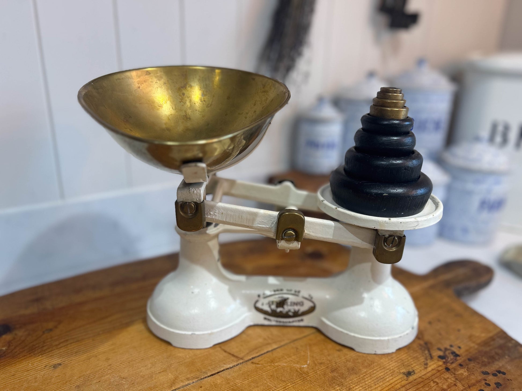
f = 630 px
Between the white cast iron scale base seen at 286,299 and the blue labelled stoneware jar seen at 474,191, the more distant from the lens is the blue labelled stoneware jar.
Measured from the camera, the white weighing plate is fifty-seven centimetres away.
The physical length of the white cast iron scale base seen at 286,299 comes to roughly twenty-six centimetres.
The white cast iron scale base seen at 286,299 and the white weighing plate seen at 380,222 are fifteen centimetres apart.
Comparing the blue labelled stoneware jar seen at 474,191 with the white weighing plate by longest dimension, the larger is the blue labelled stoneware jar.
